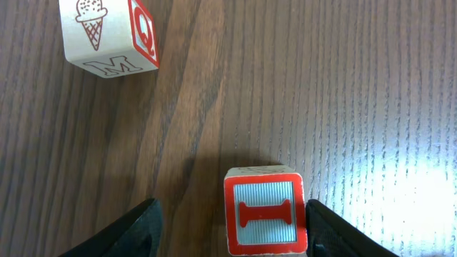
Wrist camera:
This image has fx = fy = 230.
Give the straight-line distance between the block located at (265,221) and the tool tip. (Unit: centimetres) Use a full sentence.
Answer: The distance from the fingertips to the block located at (265,221) is 1.7 cm.
